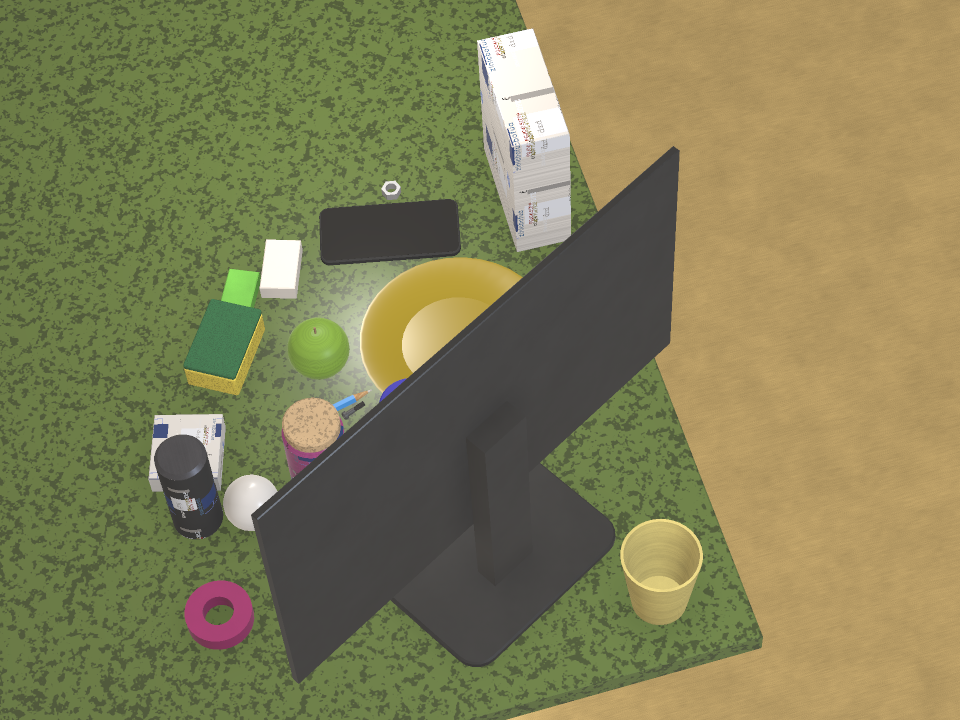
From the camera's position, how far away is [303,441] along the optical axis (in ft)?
7.772

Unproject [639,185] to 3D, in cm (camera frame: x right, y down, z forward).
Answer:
(14.5, -15.9, 213.3)

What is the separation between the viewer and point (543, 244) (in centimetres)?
263.0

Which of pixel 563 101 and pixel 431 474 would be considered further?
pixel 563 101

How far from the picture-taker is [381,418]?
6.635ft

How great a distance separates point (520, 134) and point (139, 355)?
0.489 m

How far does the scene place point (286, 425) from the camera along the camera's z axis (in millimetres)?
2380

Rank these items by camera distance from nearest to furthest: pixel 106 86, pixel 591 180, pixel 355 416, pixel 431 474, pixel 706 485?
pixel 431 474, pixel 355 416, pixel 106 86, pixel 706 485, pixel 591 180

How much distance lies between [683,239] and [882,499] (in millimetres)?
529

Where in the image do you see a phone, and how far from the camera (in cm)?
[389,232], 264.2 cm

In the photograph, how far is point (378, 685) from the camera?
2.352 m

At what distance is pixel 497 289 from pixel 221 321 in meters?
0.306

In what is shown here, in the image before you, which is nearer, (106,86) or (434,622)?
(434,622)

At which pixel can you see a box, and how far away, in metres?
(525, 139), 2.472 metres

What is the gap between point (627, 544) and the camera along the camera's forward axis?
2.323 m

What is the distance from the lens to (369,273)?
2.623 m

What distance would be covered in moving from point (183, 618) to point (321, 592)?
303mm

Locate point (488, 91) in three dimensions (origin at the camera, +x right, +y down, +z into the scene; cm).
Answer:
(0.9, -29.3, 255.2)

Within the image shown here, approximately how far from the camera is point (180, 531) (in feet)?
8.010
